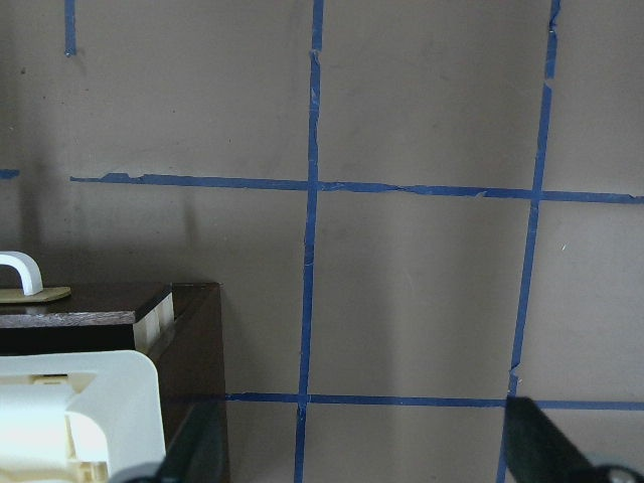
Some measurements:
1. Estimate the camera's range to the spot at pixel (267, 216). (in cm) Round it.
~49 cm
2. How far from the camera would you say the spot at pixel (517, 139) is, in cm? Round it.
~49 cm
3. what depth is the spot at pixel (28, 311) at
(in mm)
~340 mm
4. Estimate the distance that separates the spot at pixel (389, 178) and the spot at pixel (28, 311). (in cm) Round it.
~34 cm
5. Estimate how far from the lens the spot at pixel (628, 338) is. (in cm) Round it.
~53 cm
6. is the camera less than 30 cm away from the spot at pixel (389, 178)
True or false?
false
